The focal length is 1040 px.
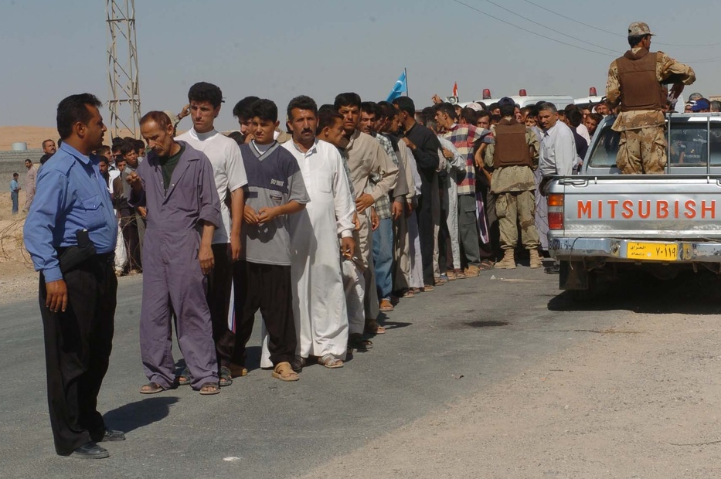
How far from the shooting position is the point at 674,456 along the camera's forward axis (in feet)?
17.8

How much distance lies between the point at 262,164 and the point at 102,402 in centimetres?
202

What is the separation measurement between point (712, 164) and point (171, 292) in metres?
6.18

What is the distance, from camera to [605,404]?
6508 millimetres

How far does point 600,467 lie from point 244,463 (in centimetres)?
186

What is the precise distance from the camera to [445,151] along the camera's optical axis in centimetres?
1277

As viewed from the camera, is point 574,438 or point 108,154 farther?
point 108,154

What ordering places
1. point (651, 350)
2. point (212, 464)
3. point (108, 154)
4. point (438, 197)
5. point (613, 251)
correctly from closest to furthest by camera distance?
1. point (212, 464)
2. point (651, 350)
3. point (613, 251)
4. point (438, 197)
5. point (108, 154)

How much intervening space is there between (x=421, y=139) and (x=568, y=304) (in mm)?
2635

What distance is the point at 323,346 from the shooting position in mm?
8037

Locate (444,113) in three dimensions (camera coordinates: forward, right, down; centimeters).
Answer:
(1360, 110, -165)

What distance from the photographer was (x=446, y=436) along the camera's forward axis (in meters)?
5.93

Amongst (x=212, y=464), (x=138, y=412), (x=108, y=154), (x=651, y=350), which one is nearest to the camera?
(x=212, y=464)

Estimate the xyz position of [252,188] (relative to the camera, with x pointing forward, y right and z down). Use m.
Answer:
(7.57, -0.78, -0.37)

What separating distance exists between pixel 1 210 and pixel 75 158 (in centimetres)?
3355

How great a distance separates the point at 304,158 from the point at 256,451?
285 cm

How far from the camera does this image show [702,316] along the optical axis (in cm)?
969

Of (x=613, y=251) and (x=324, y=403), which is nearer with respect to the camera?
(x=324, y=403)

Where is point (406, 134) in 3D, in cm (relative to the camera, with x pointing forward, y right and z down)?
(1210, 54, -122)

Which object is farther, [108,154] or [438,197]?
[108,154]

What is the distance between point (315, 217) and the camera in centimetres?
795

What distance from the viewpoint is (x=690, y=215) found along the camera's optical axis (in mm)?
9561

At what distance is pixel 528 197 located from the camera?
45.8ft
